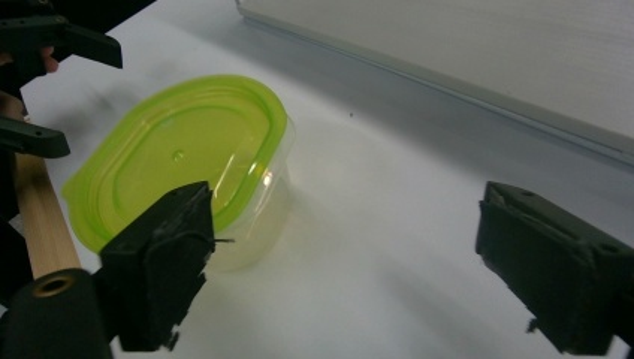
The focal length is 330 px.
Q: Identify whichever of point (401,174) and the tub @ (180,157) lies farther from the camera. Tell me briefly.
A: Point (401,174) is further.
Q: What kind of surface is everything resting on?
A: A plain white tabletop
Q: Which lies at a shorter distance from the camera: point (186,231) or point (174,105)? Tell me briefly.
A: point (186,231)
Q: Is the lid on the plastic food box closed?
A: Yes, the lid is sitting on top of the box.
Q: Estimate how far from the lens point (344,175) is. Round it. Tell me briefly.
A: Approximately 0.19 m.
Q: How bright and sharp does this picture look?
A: It is rather dim and a little soft, with muted shadows.
